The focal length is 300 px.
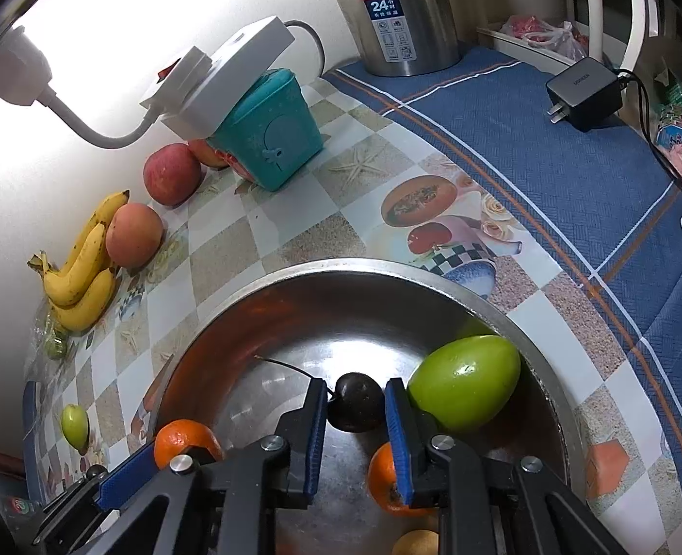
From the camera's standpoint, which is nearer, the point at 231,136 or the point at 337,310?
the point at 337,310

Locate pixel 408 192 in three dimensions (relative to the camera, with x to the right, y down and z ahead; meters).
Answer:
(0.046, -0.059, 0.195)

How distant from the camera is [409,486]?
6.0 centimetres

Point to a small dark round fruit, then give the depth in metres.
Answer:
(356, 402), 0.119 metres

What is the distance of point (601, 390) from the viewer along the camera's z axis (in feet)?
0.319

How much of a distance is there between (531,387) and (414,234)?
11.2 cm

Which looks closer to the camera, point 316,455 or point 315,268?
point 316,455

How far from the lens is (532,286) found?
0.447 ft

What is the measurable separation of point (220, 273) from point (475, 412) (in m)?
0.203

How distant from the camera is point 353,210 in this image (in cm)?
20.5

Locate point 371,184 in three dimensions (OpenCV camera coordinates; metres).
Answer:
(0.022, -0.068, 0.211)

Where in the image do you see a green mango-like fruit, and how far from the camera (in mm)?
(464, 382), 93 mm

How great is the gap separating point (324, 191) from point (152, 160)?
23.2 cm

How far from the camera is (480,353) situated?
0.094 m

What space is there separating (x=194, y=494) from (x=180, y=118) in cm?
20.3

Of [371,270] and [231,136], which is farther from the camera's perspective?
[231,136]

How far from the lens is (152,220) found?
274mm

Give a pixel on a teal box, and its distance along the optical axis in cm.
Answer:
(272, 132), 21.0 cm

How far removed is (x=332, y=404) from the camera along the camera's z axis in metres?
0.121

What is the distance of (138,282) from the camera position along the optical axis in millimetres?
277
